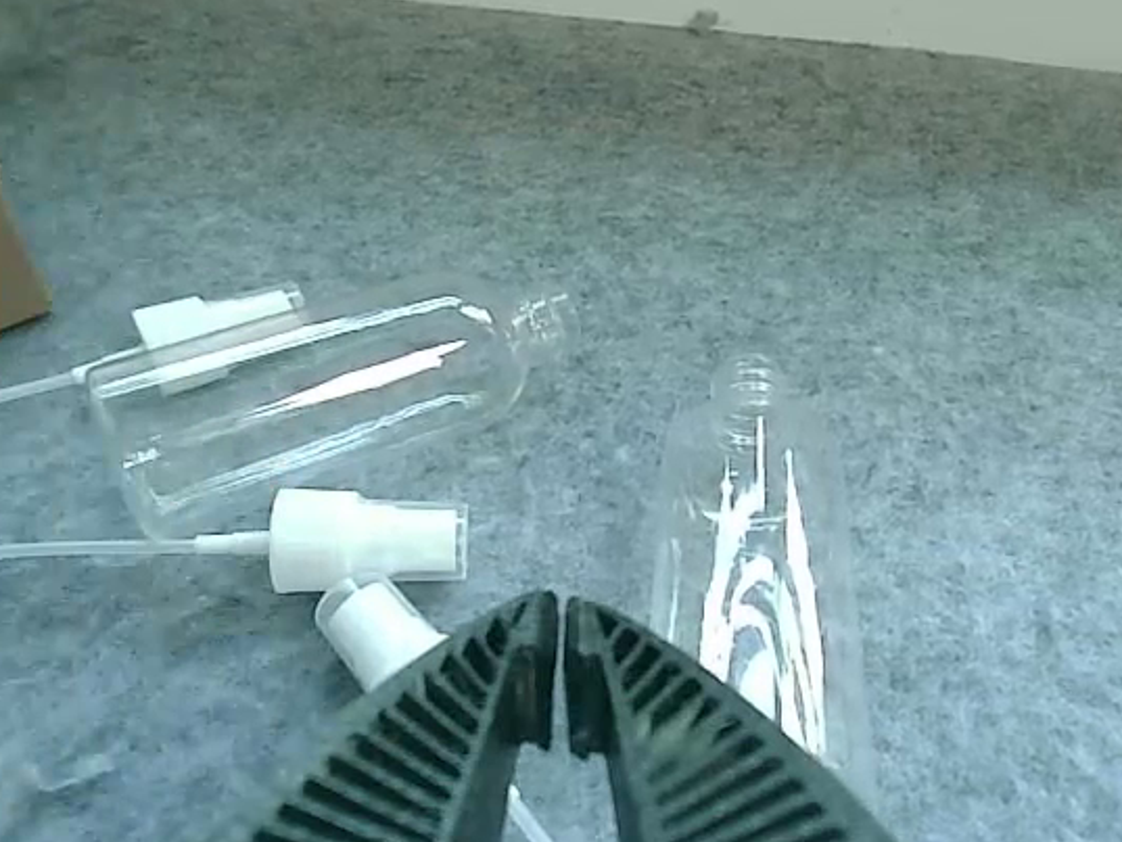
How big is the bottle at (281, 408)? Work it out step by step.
Actual size ≈ 12.5 cm
Endpoints: (110, 459), (572, 324)
Apparent size = sqrt((572 - 110)^2 + (459 - 324)^2) = 481 px
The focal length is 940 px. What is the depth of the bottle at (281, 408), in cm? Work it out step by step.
Distance = focal length * actual size / apparent size = 940 * 12.5 / 481 = 24.4 cm
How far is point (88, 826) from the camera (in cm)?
17.7
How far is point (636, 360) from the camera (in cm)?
26.9
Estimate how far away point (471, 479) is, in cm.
23.7
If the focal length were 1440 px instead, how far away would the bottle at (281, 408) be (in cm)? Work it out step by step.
Distance = focal length * actual size / apparent size = 1440 * 12.5 / 481 = 37.4 cm
